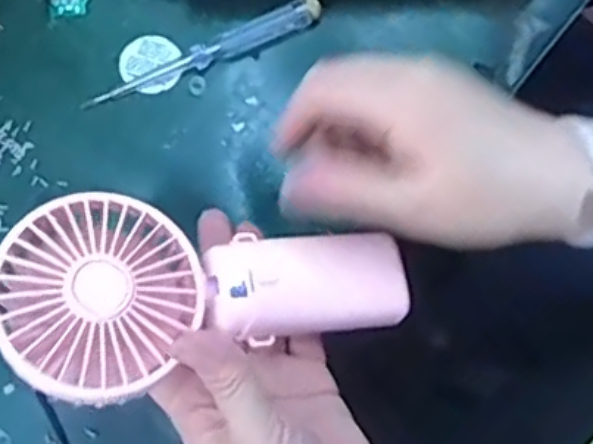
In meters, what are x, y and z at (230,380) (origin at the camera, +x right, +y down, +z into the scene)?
(-0.026, 0.063, 0.334)

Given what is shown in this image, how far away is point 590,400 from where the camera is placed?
33.5 centimetres

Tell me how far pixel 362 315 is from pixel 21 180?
20.0 centimetres

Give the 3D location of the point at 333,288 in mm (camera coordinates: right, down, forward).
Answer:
(17, 30, 382)

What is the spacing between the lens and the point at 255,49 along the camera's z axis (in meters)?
0.46

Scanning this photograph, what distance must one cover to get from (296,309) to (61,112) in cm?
18.5

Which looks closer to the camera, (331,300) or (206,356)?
(206,356)

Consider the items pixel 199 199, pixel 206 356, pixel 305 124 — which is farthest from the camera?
pixel 199 199

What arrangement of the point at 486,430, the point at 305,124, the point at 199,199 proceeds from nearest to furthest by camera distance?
1. the point at 305,124
2. the point at 486,430
3. the point at 199,199

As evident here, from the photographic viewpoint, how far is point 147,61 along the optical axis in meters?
0.46

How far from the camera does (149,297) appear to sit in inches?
13.71

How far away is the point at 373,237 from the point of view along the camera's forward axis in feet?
1.29

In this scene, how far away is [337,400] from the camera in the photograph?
1.268ft

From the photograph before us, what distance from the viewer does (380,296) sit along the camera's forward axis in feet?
1.27

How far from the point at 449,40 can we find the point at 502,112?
113mm

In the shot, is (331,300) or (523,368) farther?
(523,368)

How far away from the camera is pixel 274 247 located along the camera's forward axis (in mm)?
384

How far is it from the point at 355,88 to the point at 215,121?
11.1 centimetres

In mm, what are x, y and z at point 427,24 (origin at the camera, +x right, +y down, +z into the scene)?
(73, -110, 472)

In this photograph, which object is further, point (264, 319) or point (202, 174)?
point (202, 174)

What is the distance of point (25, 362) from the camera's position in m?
0.33

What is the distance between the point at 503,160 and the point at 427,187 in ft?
0.11

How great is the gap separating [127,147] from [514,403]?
24.0cm
